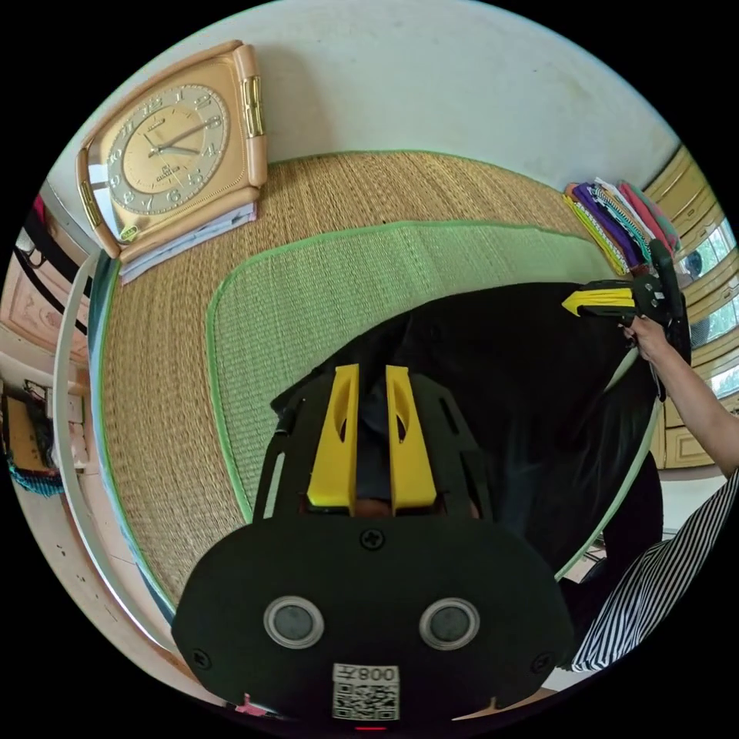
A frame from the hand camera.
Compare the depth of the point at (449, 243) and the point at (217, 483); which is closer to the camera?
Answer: the point at (217, 483)
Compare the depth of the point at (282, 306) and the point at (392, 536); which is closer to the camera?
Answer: the point at (392, 536)
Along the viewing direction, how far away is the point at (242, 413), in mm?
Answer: 222 mm
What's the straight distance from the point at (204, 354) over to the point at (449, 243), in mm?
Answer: 395 mm
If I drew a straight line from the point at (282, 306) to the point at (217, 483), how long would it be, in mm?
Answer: 234 mm
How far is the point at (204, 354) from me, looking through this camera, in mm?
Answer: 226 mm
